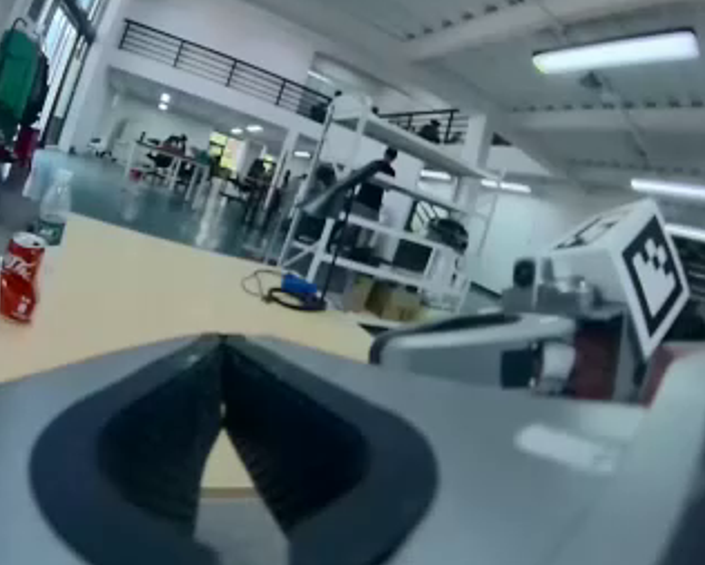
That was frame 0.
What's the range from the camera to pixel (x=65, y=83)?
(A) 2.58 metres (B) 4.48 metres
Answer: (A)
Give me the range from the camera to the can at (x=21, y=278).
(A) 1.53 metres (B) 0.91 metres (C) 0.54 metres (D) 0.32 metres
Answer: (D)
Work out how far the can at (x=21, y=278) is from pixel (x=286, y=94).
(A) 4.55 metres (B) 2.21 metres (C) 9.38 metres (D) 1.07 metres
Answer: (A)
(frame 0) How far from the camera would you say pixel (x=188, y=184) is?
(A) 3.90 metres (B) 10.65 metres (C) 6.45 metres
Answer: (A)
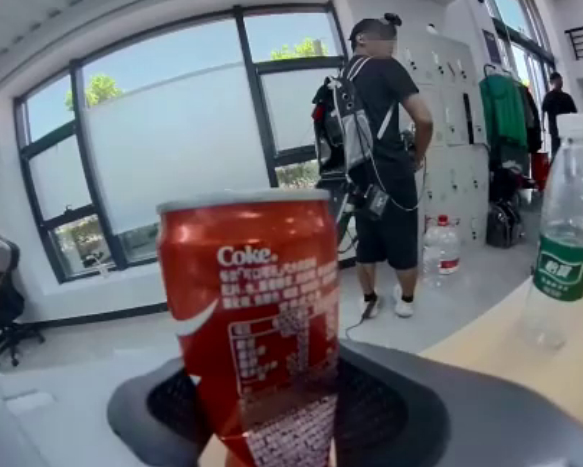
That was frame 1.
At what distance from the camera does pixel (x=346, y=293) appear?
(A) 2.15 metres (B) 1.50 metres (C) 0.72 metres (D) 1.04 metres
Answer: (B)
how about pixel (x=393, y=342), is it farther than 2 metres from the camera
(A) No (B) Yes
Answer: (A)
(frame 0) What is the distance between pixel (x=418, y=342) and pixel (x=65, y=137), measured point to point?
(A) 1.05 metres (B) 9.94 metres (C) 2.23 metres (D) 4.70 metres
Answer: (D)
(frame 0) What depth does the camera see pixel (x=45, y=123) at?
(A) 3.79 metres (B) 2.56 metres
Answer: (B)
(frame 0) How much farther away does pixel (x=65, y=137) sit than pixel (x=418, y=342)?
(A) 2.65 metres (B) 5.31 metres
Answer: (A)
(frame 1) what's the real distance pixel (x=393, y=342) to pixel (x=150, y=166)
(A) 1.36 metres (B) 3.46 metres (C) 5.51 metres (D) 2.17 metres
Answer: (D)
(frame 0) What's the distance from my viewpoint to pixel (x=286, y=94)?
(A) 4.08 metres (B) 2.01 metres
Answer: (A)
